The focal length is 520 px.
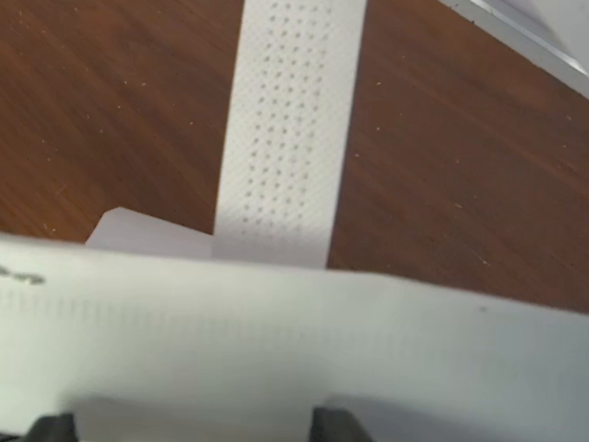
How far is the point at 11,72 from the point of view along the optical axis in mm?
366

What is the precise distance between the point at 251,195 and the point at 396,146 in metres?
0.327

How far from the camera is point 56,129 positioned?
14.21 inches

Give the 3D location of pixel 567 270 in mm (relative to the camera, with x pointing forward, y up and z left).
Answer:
(421, -27, -176)

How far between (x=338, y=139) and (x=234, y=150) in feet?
0.067

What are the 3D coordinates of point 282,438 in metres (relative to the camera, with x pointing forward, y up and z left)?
(0.104, -0.036, 0.004)

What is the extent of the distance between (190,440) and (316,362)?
2.7cm

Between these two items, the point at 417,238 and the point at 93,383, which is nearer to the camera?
the point at 93,383

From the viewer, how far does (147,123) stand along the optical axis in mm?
380

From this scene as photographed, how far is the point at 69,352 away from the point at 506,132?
0.414 m

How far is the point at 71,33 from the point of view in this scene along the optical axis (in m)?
0.388

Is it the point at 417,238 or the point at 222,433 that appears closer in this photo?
the point at 222,433

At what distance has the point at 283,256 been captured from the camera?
0.365ft

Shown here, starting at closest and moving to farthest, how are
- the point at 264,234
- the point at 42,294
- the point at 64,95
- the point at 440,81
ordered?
the point at 42,294
the point at 264,234
the point at 64,95
the point at 440,81

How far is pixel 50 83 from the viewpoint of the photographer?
371 millimetres

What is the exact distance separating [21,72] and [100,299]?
1.158ft

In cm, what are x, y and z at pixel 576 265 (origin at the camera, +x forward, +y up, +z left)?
(42.3, -2.4, -18.3)

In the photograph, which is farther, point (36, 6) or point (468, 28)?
point (468, 28)

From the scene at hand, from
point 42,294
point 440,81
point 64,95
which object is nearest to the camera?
point 42,294

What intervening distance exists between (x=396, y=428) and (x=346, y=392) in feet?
0.039

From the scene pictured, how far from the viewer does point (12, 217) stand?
33.4 centimetres

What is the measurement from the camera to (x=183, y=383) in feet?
0.319

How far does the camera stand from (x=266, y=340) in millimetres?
97
